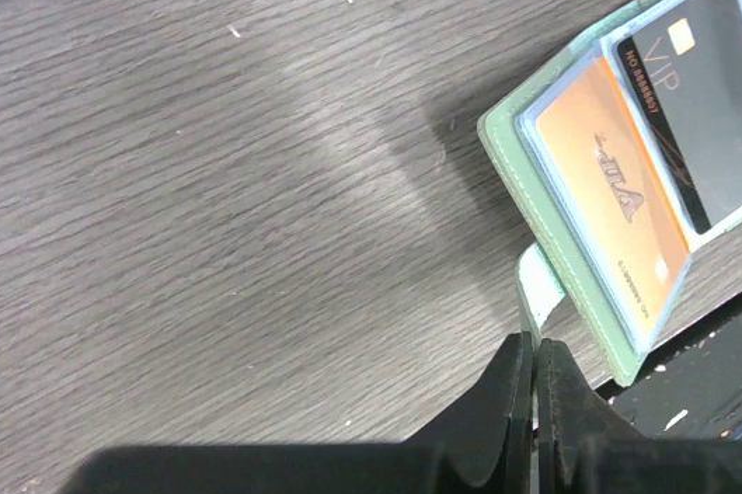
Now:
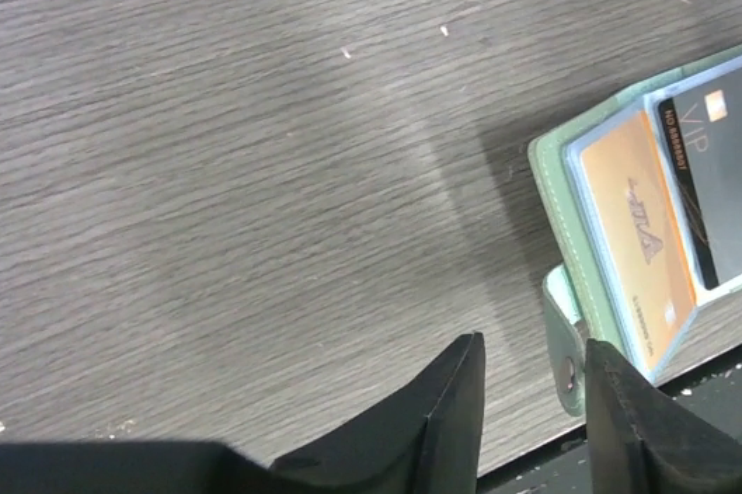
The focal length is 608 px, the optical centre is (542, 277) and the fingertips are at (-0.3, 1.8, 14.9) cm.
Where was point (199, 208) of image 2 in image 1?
[81, 228]
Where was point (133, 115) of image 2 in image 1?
out of view
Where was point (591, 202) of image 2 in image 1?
[555, 171]
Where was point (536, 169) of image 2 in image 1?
[489, 147]
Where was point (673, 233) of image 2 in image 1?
[654, 184]
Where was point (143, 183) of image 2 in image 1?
[5, 205]
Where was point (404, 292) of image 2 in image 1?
[339, 298]
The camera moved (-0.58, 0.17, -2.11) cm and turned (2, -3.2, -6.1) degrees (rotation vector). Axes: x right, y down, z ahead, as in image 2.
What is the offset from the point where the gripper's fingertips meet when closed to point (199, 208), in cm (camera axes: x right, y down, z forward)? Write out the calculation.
Match in image 1: (81, 228)
Lens distortion: small
Corrected for the turn = (81, 228) rotated by (-2, 3.2, 6.1) degrees = (140, 206)
Disparity in x = 140 - 199 = -59 px
Pixels from centre = 140 - 542 = -402 px
Depth = (focal length * move right - pixels from centre * move ahead) / disparity = (608 * (-0.58) - (-402) * (-2.11)) / (-59) = (-352.64 - 848.22) / (-59) = -1200.86 / (-59) = 20.4 cm
Right of the camera = (x - centre x) * depth / focal length = (199 - 542) * 20.4 / 608 = -11.5 cm
Down from the camera = (y - centre y) * depth / focal length = (208 - 277) * 20.4 / 608 = -2.3 cm
From the fingertips = (right, down, depth) - fingertips = (-11.5, -2.3, 20.4) - (-0.3, 1.8, 14.9) = (-11.2, -4.1, 5.5) cm
Would the fingertips close on that exact spot? no
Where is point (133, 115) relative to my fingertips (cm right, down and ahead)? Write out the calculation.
Match in image 1: out of view, so can't triangulate
Depth ~ 18.4 cm
Right of the camera ~ -12.5 cm
Down from the camera ~ -5.0 cm
From the fingertips = (right, down, depth) - fingertips = (-12.5, -5.0, 18.4) - (-0.3, 1.8, 14.9) = (-12.2, -6.8, 3.5) cm
Would the fingertips close on that exact spot? no
